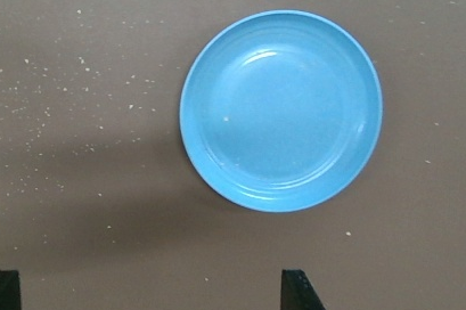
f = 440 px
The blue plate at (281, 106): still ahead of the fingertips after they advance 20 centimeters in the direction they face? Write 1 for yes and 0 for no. 1
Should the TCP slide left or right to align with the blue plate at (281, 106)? Right
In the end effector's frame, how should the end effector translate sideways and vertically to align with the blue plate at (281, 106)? 11.2 centimeters right / 4.3 centimeters up
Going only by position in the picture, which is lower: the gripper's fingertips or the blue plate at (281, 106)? The gripper's fingertips
